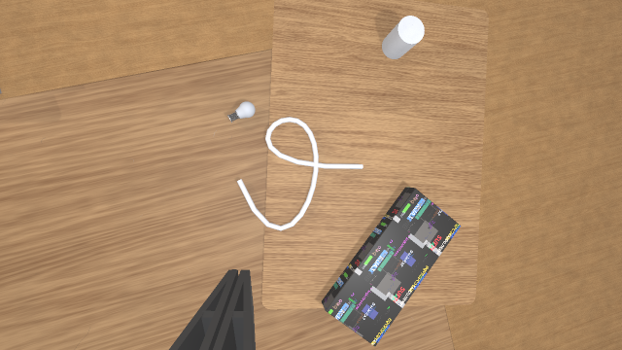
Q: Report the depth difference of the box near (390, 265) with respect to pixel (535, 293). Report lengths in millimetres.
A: -1139 millimetres
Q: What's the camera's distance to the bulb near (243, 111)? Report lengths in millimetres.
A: 382 millimetres
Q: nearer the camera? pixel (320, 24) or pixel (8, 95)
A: pixel (320, 24)
